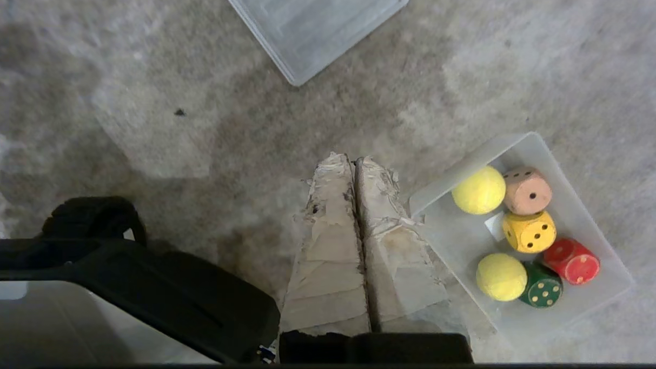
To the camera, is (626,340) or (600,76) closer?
(600,76)

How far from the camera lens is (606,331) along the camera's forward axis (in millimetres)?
545

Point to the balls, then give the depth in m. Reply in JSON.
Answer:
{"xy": [479, 190], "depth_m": 0.428}

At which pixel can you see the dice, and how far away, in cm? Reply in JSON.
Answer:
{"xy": [529, 232], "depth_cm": 44.7}

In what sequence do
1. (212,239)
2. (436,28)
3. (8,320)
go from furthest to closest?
(212,239), (436,28), (8,320)

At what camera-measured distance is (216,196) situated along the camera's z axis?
0.500 metres

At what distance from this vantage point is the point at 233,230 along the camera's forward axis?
0.514 m

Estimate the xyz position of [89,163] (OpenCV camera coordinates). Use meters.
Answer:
(-0.346, -0.030, 0.492)

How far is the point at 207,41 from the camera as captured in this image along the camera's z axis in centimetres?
44.3

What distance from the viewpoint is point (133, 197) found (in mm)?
504

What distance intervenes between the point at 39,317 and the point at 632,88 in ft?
2.255

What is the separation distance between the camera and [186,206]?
50.5 cm

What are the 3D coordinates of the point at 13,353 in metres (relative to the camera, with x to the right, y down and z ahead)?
(-0.268, 0.144, 0.286)

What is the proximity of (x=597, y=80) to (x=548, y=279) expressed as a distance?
26.5cm

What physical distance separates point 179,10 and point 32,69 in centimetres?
22.2

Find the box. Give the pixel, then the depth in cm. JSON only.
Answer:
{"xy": [581, 306], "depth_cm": 46.6}

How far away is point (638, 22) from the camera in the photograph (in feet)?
1.402

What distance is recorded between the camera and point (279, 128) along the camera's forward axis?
1.544 feet

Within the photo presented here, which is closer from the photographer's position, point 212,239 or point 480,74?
point 480,74

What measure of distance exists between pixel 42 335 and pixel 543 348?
25.99 inches
